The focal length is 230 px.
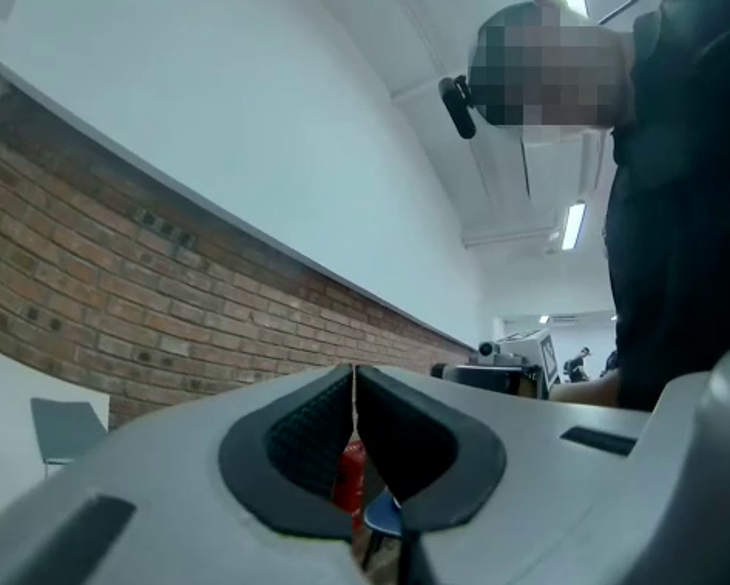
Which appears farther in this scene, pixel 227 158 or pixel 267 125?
pixel 267 125

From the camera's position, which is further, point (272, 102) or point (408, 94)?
point (408, 94)

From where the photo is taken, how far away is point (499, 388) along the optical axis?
0.722ft

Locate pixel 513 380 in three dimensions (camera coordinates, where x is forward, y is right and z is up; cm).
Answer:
(23.0, 15.9, -9.9)

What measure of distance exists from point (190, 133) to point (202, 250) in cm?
40.0

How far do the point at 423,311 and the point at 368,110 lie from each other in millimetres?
1594

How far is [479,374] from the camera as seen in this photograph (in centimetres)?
21.4

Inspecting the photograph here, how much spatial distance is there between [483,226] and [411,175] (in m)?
2.020

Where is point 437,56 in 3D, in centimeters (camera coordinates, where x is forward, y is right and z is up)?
(119.8, 59.9, 177.2)

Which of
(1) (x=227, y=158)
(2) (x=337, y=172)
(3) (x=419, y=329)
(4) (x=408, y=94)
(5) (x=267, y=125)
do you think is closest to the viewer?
(1) (x=227, y=158)

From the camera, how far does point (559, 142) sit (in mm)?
1506

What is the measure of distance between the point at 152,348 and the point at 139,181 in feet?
1.771

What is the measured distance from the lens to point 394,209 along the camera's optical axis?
1.537 m

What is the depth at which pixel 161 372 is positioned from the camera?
1.976 feet

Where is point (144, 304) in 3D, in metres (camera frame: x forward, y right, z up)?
(0.561, -0.680, -0.068)

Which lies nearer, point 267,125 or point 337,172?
point 267,125

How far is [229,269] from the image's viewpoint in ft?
2.612

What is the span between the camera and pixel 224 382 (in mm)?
785

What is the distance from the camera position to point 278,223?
801mm

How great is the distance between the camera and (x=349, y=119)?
44.56 inches

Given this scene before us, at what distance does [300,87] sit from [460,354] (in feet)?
12.139

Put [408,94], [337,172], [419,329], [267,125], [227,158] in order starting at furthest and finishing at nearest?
[419,329] → [408,94] → [337,172] → [267,125] → [227,158]

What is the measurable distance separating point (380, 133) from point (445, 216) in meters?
1.447
